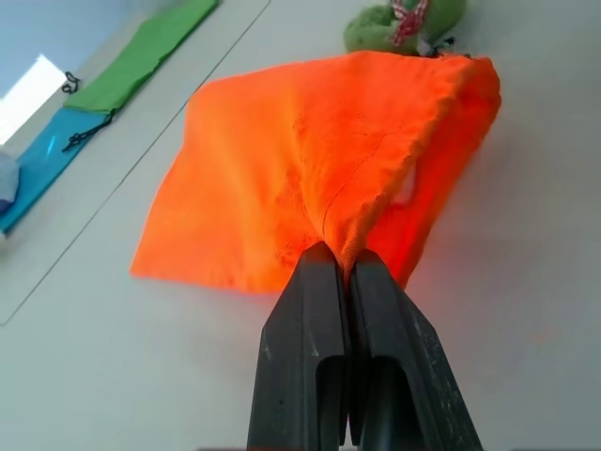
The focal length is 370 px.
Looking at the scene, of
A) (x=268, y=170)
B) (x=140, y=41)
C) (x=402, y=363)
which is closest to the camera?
(x=402, y=363)

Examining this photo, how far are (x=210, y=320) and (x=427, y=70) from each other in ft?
0.44

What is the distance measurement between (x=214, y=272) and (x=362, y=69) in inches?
4.36

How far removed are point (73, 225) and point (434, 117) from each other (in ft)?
0.96

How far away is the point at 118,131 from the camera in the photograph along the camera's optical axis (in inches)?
14.45

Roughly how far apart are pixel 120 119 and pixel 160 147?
0.391 feet

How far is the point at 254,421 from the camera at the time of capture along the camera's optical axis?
0.179 ft

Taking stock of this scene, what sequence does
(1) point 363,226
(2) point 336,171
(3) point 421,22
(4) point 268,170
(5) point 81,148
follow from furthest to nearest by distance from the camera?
1. (5) point 81,148
2. (3) point 421,22
3. (4) point 268,170
4. (2) point 336,171
5. (1) point 363,226

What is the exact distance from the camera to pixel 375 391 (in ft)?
0.21

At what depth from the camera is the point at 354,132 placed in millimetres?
119

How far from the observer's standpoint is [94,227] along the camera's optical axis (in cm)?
27.6

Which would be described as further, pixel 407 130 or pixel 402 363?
pixel 407 130

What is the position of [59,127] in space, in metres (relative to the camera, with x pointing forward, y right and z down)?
(0.447, -0.292, -0.121)

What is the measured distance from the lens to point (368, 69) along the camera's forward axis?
0.486ft

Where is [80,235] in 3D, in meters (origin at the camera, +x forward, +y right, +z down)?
(0.281, -0.167, 0.007)

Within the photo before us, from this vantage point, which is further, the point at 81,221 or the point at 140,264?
the point at 81,221

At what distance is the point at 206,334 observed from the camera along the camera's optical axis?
16.4 cm

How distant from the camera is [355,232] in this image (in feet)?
0.28

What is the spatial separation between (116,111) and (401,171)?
15.51 inches

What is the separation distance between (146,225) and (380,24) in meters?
0.18

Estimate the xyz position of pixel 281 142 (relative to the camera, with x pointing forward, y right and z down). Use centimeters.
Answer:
(14.7, -0.7, -3.3)

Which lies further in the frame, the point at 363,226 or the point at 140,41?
the point at 140,41

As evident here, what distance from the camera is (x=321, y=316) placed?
0.224 feet
